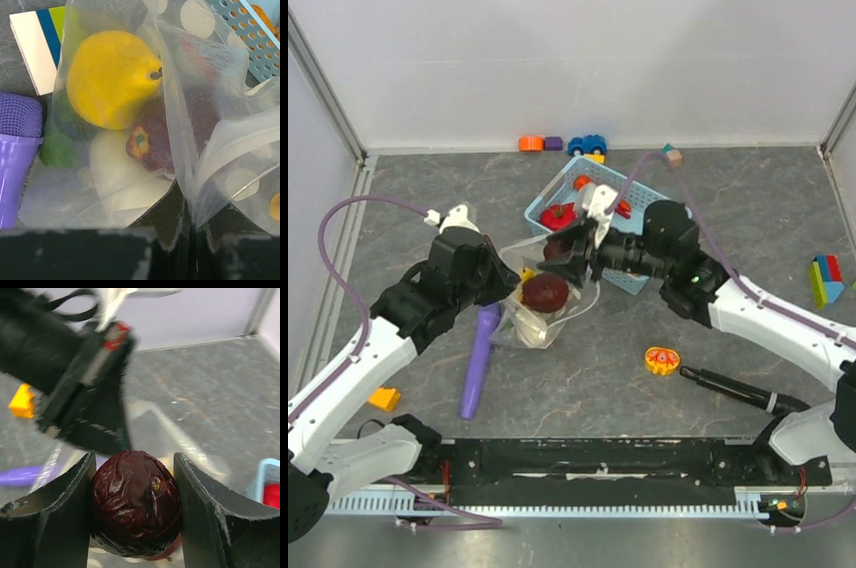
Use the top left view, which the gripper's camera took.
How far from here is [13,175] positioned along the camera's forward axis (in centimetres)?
26.1

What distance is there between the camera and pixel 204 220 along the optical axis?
84 mm

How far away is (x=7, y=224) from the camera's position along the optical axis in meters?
0.27

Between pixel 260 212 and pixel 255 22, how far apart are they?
24.1 cm

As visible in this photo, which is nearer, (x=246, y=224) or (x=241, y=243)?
(x=241, y=243)

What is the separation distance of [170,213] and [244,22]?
256mm

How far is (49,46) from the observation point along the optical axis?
10.67 inches

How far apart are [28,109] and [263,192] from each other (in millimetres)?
297

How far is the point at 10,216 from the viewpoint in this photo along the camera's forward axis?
0.883ft

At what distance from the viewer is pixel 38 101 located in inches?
10.74

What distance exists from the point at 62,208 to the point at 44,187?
0.083ft

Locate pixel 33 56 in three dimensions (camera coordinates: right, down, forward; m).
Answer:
(-0.082, -0.067, 0.268)

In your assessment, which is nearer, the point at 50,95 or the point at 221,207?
the point at 221,207

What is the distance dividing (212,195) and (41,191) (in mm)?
215

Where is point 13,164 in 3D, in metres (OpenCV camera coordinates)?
(-0.093, 0.018, 0.258)

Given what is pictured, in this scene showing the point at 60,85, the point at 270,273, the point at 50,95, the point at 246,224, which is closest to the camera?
the point at 270,273

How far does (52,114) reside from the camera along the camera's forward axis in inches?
10.95

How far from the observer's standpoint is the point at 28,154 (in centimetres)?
26.2

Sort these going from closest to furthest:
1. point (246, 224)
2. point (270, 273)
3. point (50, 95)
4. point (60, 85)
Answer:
point (270, 273)
point (246, 224)
point (60, 85)
point (50, 95)

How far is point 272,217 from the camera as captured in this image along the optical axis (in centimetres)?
39.5

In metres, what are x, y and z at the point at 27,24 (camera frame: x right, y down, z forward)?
(-0.086, -0.090, 0.263)

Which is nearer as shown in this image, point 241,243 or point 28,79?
point 241,243

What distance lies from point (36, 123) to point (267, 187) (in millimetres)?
291
